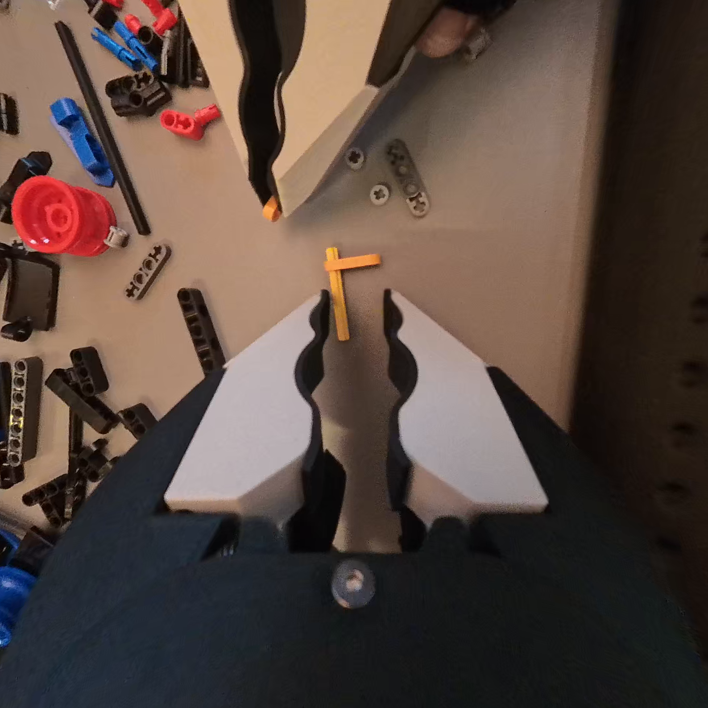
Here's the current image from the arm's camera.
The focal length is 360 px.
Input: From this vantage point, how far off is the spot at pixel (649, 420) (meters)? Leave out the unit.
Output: 0.128
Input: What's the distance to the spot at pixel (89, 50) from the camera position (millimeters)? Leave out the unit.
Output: 151
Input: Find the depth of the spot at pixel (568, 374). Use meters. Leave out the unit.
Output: 0.148
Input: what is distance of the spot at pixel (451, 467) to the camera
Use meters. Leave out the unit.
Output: 0.070
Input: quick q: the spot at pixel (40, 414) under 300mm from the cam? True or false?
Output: True.
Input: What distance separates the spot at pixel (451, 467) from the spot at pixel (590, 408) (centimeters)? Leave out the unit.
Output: 9.9
